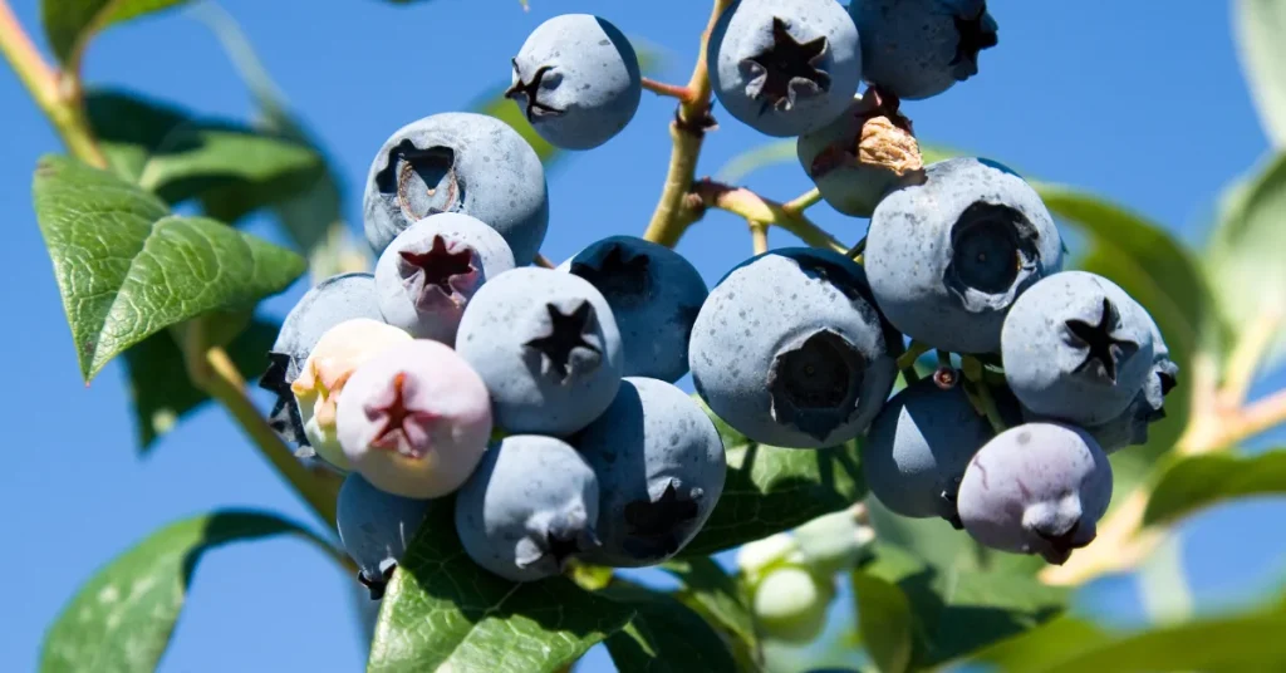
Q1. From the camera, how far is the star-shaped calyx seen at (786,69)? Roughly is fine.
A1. The camera is 17cm from the star-shaped calyx seen at (786,69).

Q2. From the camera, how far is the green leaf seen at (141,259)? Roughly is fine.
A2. The camera is 20cm from the green leaf seen at (141,259).

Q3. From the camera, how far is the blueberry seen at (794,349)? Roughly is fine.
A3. The camera is 17cm from the blueberry seen at (794,349).

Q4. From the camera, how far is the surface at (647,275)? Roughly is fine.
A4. The camera is 18cm from the surface at (647,275).

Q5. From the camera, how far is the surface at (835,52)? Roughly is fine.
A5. The camera is 17cm from the surface at (835,52).

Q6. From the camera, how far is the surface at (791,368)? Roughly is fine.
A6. The camera is 17cm from the surface at (791,368).

